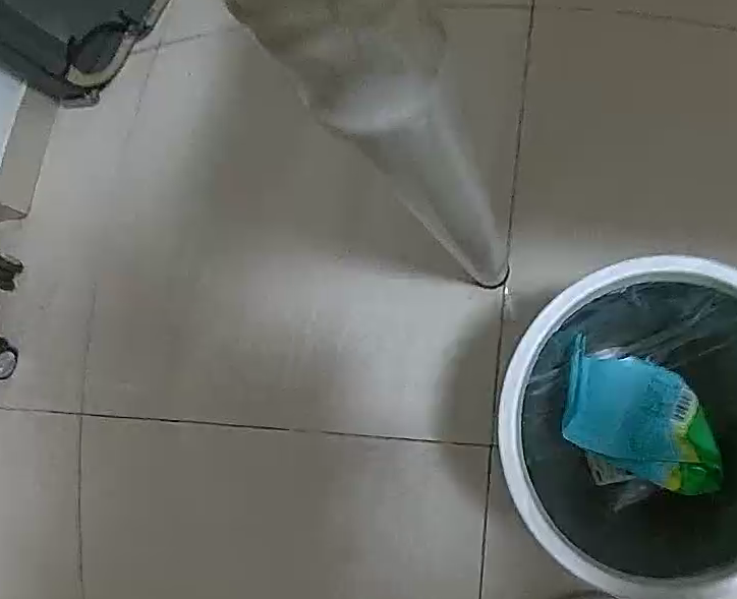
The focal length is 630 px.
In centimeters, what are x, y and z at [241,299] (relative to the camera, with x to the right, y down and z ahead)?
(-14.5, -0.4, 70.9)

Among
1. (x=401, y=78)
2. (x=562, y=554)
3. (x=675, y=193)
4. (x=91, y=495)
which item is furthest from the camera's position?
(x=91, y=495)

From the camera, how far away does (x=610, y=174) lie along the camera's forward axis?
24.12 inches

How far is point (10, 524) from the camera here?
76.9 cm

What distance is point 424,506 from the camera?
60.2 centimetres

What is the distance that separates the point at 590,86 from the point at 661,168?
4.85 inches

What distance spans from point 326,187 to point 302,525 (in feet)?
1.215

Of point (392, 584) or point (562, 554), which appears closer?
point (562, 554)

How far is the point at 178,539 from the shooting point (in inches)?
26.56

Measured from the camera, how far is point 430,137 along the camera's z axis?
0.297 meters

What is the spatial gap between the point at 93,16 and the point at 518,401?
0.844 metres

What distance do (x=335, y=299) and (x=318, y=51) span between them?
46.2cm

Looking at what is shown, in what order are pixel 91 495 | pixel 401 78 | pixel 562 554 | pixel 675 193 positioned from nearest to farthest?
pixel 401 78 → pixel 562 554 → pixel 675 193 → pixel 91 495

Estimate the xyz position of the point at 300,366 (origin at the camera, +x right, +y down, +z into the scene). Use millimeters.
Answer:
(-73, 70, 671)

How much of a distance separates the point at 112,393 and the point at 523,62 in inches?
24.33

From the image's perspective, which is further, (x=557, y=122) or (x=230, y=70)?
(x=230, y=70)

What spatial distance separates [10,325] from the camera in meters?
0.835

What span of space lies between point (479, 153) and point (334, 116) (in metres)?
0.419

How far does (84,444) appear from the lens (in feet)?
2.434

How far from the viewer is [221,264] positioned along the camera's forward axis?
0.728m

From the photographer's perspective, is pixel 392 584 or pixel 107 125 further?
pixel 107 125

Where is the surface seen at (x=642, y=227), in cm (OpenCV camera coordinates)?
(27.0, -8.2, 59.1)

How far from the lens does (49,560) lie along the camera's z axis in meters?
0.733
